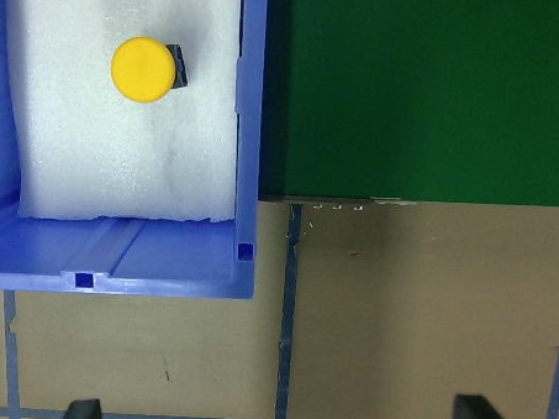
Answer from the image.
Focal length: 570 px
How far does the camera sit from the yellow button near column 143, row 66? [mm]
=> 339 mm
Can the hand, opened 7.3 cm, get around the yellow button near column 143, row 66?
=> Yes
